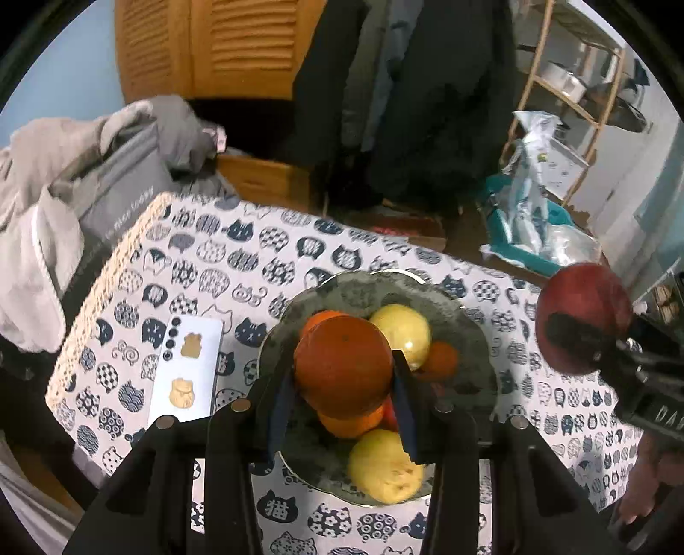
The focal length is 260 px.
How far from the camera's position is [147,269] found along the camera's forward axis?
0.971 ft

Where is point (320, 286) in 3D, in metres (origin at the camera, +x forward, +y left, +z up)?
(0.312, 0.023, 0.002)

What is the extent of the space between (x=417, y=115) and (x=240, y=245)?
37.0 centimetres

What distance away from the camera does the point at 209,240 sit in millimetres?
332

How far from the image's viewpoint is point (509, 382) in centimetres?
25.9

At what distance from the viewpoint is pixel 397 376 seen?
0.098 meters

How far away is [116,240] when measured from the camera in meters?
0.298

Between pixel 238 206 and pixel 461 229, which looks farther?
pixel 461 229

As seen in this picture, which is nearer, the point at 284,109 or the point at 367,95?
the point at 367,95

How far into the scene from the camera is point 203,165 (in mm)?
667

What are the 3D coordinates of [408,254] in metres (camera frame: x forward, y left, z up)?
(0.353, -0.094, 0.047)

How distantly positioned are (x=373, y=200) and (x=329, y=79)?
1.399 ft

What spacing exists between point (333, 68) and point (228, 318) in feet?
1.566

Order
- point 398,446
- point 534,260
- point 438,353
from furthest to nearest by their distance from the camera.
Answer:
1. point 534,260
2. point 438,353
3. point 398,446

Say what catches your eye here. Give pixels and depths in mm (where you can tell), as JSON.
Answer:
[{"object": "pale yellow fruit", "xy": [402, 335], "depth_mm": 240}, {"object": "lemon", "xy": [385, 465], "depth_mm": 159}, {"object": "grey bag", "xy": [107, 188]}, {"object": "grey plate", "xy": [364, 290], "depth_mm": 327}, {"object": "apple", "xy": [584, 299]}]

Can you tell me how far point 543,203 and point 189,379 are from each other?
706 mm

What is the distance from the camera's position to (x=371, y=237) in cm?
36.1

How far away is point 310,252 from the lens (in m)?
0.342
